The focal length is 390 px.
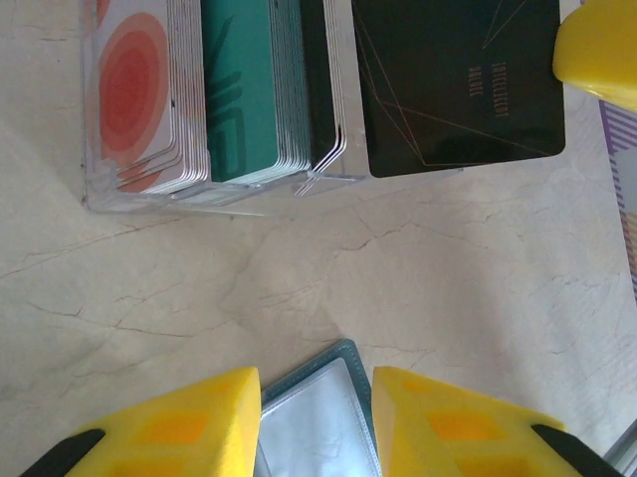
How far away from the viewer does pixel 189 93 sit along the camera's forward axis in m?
0.124

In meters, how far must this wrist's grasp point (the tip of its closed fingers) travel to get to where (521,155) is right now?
0.083

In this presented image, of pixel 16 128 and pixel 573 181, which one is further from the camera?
pixel 573 181

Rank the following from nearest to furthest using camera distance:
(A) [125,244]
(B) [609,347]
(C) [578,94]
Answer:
(A) [125,244]
(B) [609,347]
(C) [578,94]

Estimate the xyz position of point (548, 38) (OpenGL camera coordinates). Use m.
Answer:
(0.062, 0.053, -0.101)

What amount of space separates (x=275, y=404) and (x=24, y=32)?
182 millimetres

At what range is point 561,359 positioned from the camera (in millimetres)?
358

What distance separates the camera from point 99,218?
0.504 ft

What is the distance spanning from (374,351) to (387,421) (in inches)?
6.15

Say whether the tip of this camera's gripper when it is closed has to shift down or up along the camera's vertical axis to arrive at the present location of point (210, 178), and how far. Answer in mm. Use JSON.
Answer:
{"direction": "up", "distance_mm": 55}

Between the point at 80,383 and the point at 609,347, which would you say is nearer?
the point at 80,383

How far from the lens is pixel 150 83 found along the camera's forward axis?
12.7cm

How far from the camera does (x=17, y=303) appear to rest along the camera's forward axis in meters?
0.135

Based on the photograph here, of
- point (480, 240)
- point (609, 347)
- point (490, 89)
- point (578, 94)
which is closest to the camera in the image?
point (490, 89)

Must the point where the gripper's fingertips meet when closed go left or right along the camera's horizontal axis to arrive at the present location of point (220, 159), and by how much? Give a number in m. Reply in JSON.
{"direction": "left", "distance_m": 0.031}

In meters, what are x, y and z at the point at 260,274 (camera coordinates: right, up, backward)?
(-0.026, -0.017, -0.192)

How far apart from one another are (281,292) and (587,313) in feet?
1.209

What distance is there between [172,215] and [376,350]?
0.450ft

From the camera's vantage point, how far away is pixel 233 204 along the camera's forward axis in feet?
0.616

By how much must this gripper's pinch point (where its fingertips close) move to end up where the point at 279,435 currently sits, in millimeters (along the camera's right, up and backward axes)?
(-16, -53, -82)

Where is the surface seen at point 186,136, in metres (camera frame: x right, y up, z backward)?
(-0.039, 0.032, -0.122)

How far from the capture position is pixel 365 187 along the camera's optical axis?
0.789ft

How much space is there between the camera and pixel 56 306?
142mm

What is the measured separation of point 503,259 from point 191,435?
31.2 cm

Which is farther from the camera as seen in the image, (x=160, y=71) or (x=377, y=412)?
(x=160, y=71)

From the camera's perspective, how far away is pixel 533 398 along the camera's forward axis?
322mm

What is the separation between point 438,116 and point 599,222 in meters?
0.453
